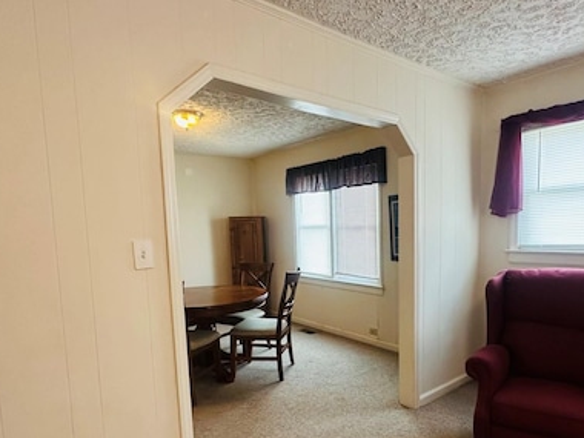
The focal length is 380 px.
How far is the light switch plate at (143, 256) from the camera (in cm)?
163.5
